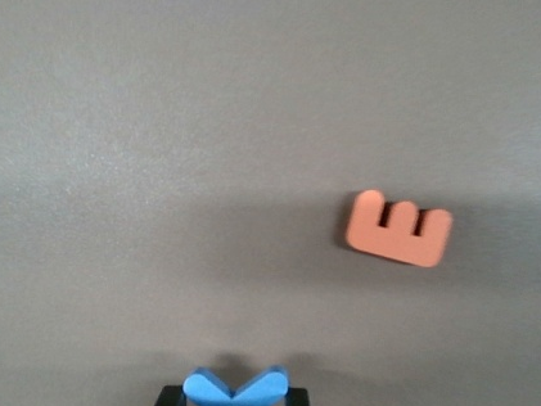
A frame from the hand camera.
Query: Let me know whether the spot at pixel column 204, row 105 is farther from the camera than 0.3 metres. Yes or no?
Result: No
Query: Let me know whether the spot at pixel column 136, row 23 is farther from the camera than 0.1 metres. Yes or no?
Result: Yes
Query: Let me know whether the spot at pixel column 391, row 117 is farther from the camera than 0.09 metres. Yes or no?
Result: Yes
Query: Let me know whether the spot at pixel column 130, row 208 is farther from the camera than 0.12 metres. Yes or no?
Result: Yes
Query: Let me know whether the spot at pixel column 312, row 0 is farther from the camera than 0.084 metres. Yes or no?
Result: Yes
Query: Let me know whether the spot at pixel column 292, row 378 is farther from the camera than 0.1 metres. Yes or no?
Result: Yes
